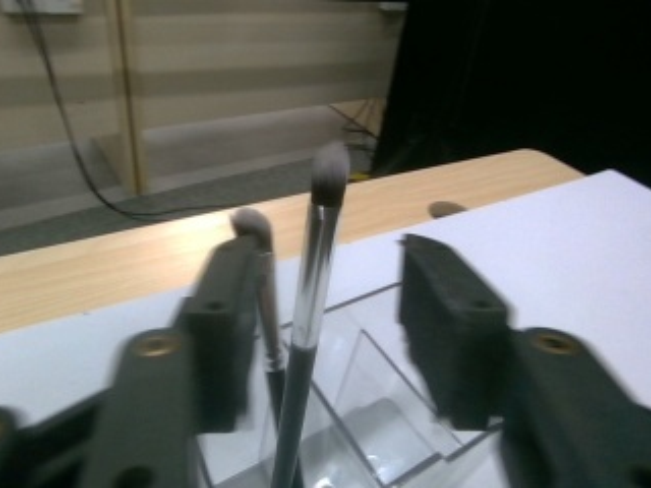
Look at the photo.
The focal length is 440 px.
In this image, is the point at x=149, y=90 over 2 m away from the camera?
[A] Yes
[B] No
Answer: B
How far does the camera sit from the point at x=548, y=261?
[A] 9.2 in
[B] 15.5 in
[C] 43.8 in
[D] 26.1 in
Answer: B
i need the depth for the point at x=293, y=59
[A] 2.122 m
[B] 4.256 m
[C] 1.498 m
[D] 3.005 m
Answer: C
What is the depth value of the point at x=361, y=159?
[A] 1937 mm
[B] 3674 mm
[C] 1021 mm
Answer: A
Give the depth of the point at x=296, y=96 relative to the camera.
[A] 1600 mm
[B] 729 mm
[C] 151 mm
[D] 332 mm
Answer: A
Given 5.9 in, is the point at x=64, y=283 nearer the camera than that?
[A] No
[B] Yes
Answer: A
